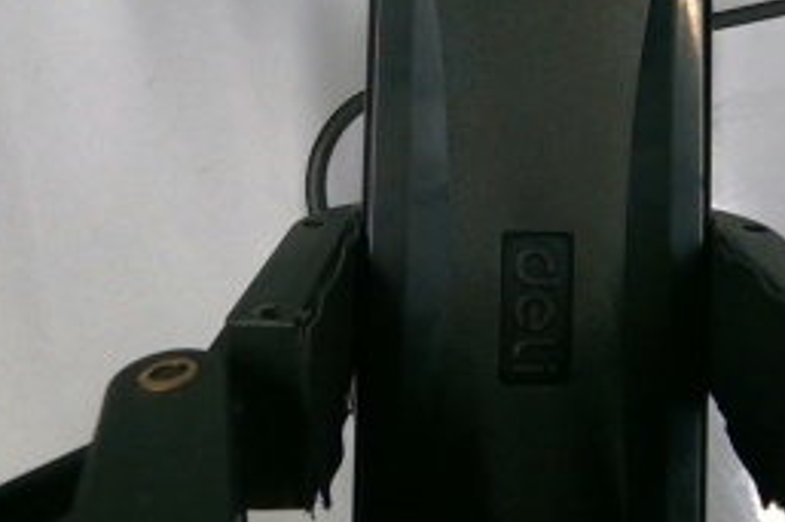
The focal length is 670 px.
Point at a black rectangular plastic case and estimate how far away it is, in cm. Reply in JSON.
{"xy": [533, 441], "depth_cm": 7.8}
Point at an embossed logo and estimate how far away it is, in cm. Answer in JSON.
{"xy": [536, 254], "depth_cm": 7.9}
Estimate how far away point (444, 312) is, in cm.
7.9
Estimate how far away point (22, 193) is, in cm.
12.1
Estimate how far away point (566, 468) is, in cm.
7.7
